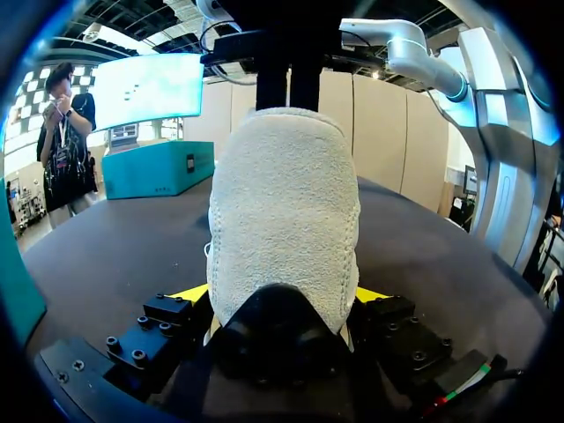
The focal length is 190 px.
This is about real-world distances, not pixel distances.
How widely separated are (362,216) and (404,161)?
2.422 m

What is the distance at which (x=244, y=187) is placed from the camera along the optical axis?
7.8cm

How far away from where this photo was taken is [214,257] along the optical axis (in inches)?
3.12

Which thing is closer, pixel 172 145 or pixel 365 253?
pixel 365 253

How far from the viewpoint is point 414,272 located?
0.515 feet

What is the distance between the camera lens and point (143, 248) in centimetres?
19.0

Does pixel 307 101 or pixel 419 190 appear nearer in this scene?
pixel 307 101

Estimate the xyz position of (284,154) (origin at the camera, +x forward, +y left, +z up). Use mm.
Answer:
(76, -2, 26)

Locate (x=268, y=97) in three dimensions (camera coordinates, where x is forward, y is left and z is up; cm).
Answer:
(11.4, 0.9, 8.5)

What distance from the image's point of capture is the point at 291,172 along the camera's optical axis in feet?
0.250

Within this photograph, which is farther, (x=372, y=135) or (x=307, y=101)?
(x=372, y=135)

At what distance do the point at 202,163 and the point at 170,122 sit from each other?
9.335ft

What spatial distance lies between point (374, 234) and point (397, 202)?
0.793 feet

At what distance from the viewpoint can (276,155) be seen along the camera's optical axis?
3.01 inches

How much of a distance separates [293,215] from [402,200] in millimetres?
483

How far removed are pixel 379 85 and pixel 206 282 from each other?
8.699ft

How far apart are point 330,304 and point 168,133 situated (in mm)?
3438

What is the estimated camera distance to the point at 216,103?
2.154 meters

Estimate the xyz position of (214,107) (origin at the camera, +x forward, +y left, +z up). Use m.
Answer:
(2.176, 0.921, 1.525)

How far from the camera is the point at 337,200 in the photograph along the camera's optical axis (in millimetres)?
78

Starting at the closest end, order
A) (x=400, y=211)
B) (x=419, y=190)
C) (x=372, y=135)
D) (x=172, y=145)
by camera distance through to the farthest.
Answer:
(x=400, y=211) < (x=172, y=145) < (x=372, y=135) < (x=419, y=190)

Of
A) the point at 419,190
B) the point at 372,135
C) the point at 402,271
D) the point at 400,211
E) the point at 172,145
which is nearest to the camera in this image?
the point at 402,271

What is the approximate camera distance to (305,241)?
7.5 cm
